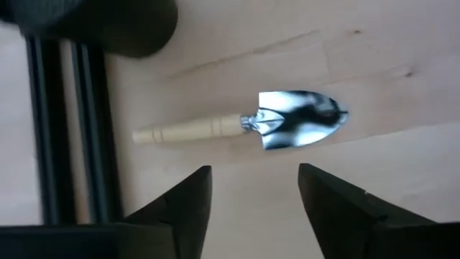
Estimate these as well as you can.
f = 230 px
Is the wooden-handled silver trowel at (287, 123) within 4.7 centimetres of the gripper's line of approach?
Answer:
Yes
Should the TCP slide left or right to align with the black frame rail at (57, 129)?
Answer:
Left
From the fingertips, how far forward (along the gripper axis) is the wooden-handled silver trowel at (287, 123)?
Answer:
~3.0 inches
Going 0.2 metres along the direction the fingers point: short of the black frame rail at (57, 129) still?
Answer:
No
